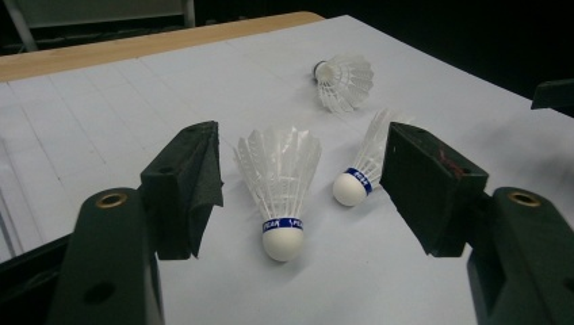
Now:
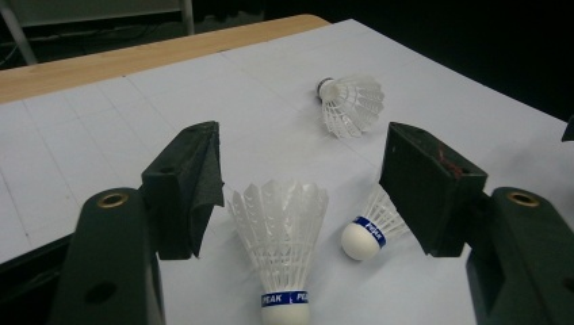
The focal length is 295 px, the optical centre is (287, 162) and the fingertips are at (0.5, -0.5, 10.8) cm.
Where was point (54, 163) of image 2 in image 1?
[79, 125]
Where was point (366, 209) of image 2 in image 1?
[355, 162]
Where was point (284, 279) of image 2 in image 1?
[282, 209]
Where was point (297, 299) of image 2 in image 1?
[293, 225]
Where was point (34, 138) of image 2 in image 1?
[60, 105]
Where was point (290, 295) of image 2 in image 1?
[287, 221]
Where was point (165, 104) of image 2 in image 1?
[175, 81]
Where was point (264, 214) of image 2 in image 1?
[265, 154]
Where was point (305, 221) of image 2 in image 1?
[301, 161]
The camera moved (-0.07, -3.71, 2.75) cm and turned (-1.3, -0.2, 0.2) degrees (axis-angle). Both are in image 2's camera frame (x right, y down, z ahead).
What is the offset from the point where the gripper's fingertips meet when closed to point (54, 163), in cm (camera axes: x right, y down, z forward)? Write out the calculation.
Same point in image 1: (79, 125)
Lens distortion: small
With the camera's turn undone = (79, 125) rotated by (1.3, 0.2, -0.2) degrees = (80, 119)
Parallax in y = 119 − 163 = -44 px
Pixels from centre = 119 − 162 = -43 px
Depth = (focal length × move down − pixels from centre × move ahead) / parallax = (295 × (-3.71) − (-43) × 2.75) / (-44) = (-1094.45 − (-118.25)) / (-44) = -976.2 / (-44) = 22.2 cm
Right of the camera ≈ -17.8 cm
Down from the camera ≈ 0.0 cm
Offset = (right, down, depth) − fingertips = (-17.8, 0.0, 22.2) − (0.5, -0.5, 10.8) = (-18.3, 0.5, 11.4) cm
Is that point where the fingertips would close? no
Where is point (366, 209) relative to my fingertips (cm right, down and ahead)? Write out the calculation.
Same point in image 1: (355, 162)
Lens distortion: small
With the camera's turn undone = (355, 162) rotated by (1.3, 0.2, -0.2) degrees = (356, 155)
Parallax in y = 155 − 209 = -54 px
Pixels from centre = 155 − 162 = -7 px
Depth = (focal length × move down − pixels from centre × move ahead) / parallax = (295 × (-3.71) − (-7) × 2.75) / (-54) = (-1094.45 − (-19.25)) / (-54) = -1075.2 / (-54) = 19.9 cm
Right of the camera = (x − centre x) × depth / focal length = (366 − 287) × 19.9 / 295 = 5.3 cm
Down from the camera = (y − centre y) × depth / focal length = (209 − 162) × 19.9 / 295 = 3.2 cm
Offset = (right, down, depth) − fingertips = (5.3, 3.2, 19.9) − (0.5, -0.5, 10.8) = (4.8, 3.7, 9.1) cm
Is that point where the fingertips would close? no
